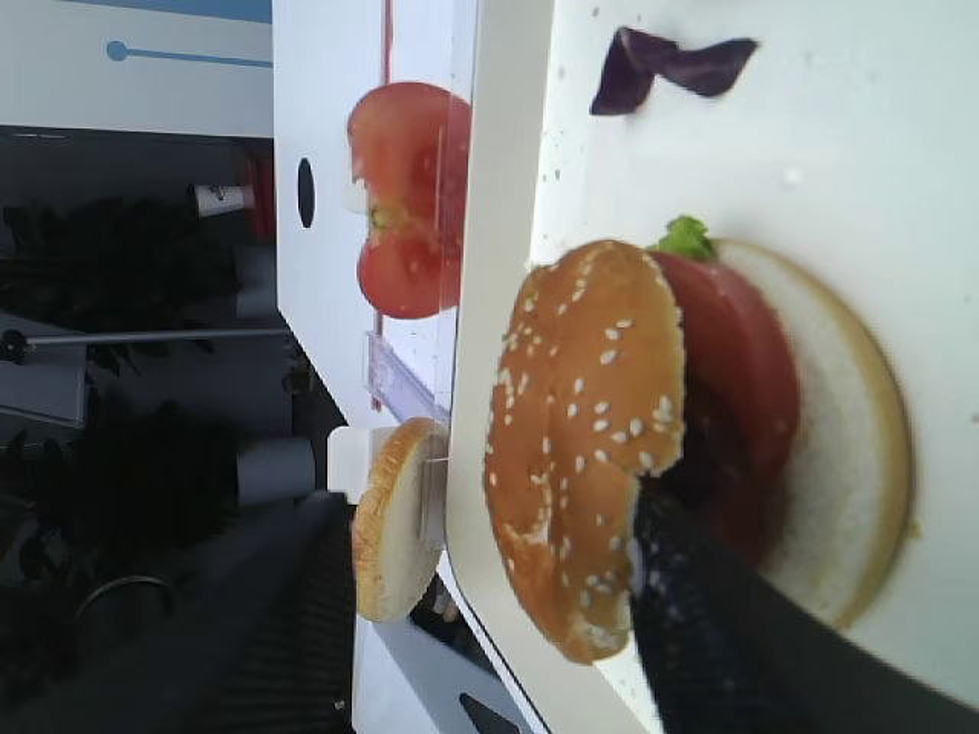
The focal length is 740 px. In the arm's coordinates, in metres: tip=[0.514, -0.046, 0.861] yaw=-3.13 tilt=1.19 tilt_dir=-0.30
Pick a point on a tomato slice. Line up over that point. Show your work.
Tomato slice: at (751, 383)
Where the gripper would land: (552, 541)
Error right in the picture ≈ -0.013 m (as if seen from straight overhead; perspective puts the point's pixel right of the landing spot)
Error up in the picture ≈ 0.022 m
Picture right, in the arm's axes = (cos(yaw), sin(yaw)) = (cos(-3.13), sin(-3.13)) = (-1.000, -0.012)
Picture up, in the arm's axes = (-sin(yaw), cos(yaw)) = (0.012, -1.000)
Move = error right · picture right + error up · picture up = -0.013 · (-1.000, -0.012) + 0.022 · (0.012, -1.000) = (0.013, -0.022) m
Target = tip + move = (0.514, -0.046) + (0.013, -0.022) = (0.527, -0.068) m
Distance to move = √(0.013² + (-0.022)²) = 0.026 m
Lined up before the move (within 0.02 m)? 0.026 ≥ 0.02, so no
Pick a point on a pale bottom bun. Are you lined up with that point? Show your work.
Pale bottom bun: at (857, 459)
Where the gripper would land: (552, 541)
Error right in the picture ≈ 0.003 m
Error up in the picture ≈ 0.009 m
Picture right, in the arm's axes = (cos(yaw), sin(yaw)) = (cos(-3.13), sin(-3.13)) = (-1.000, -0.012)
Picture up, in the arm's axes = (-sin(yaw), cos(yaw)) = (0.012, -1.000)
Move = error right · picture right + error up · picture up = 0.003 · (-1.000, -0.012) + 0.009 · (0.012, -1.000) = (-0.003, -0.009) m
Target = tip + move = (0.514, -0.046) + (-0.003, -0.009) = (0.511, -0.055) m
Distance to move = √((-0.003)² + (-0.009)²) = 0.009 m
Lined up (within 0.02 m)? 0.009 < 0.02, so yes
